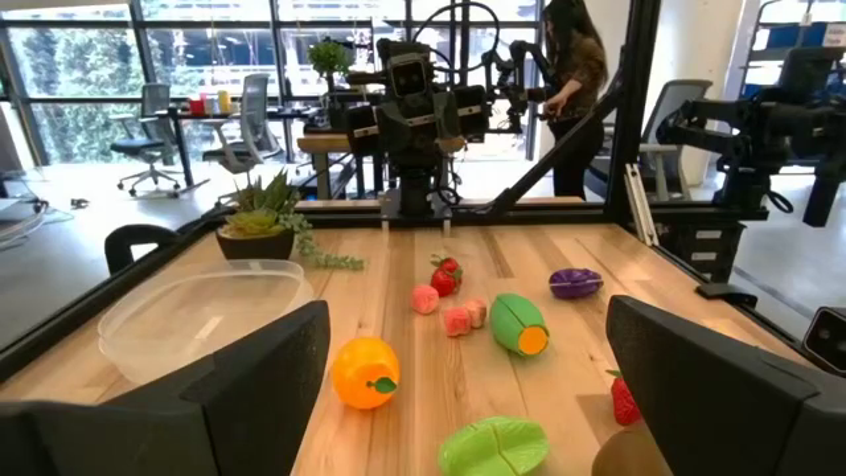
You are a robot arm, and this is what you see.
If we only count the gripper's forward direction, how far is the red strawberry at (624, 410) from the fingertips? Use a full sentence. Looking down the gripper's axis, the fingertips are behind the red strawberry at (624, 410) by 15.9 cm.
Does the red strawberry at (624, 410) appear on the left or right relative to the tool tip? Use a full sentence. Relative to the end effector, the red strawberry at (624, 410) falls on the right.
What up/down adjustment of the end effector, in its own frame, centers it on the red strawberry at (624, 410)? Use a full sentence. In the gripper's frame, the red strawberry at (624, 410) sits relative to its pointing line, up or down, at 17.0 cm down.
